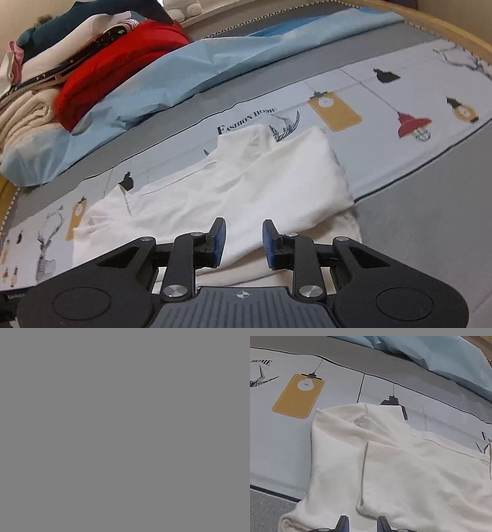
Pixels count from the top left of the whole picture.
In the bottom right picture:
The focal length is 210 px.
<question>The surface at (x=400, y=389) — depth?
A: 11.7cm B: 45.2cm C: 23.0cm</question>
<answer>B</answer>
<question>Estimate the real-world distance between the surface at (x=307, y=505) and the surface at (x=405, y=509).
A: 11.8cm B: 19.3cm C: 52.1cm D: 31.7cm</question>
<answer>A</answer>
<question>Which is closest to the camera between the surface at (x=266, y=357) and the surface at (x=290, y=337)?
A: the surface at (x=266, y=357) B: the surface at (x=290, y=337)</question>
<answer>A</answer>
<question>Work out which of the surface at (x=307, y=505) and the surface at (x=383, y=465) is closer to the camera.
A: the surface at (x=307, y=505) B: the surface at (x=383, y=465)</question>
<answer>A</answer>
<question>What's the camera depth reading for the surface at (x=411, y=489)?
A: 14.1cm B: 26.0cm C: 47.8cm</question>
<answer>B</answer>
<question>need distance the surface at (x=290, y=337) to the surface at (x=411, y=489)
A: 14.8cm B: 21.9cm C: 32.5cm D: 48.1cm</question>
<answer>D</answer>
